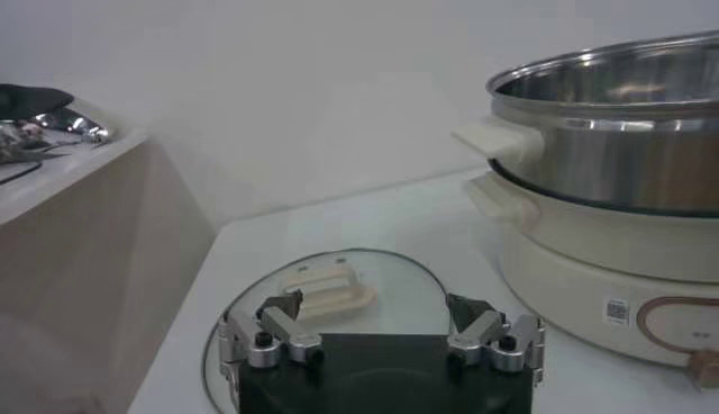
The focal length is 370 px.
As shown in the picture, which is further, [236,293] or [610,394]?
[236,293]

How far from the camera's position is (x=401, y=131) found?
683 millimetres

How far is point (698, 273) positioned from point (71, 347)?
1.095 meters

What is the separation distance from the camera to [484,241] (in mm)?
508

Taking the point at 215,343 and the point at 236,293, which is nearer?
the point at 215,343

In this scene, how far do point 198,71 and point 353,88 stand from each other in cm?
26.0

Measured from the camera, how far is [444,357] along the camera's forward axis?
148 millimetres

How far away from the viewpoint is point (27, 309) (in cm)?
77.7

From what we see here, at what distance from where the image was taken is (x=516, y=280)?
15.37 inches

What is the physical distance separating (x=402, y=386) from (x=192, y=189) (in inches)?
26.25

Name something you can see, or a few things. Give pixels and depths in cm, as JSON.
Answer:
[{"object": "steamer", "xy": [629, 135], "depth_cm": 23.1}, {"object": "cover", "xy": [371, 276], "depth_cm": 48.8}]

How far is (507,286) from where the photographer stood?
0.424 m

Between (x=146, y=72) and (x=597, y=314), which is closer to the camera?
(x=597, y=314)

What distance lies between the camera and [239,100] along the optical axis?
0.637 m

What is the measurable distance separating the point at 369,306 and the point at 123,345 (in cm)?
71.6

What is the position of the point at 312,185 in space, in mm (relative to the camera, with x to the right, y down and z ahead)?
(-93, -45, 715)

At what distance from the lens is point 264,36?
1.957 ft

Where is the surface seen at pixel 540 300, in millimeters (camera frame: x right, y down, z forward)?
(175, 90, 358)
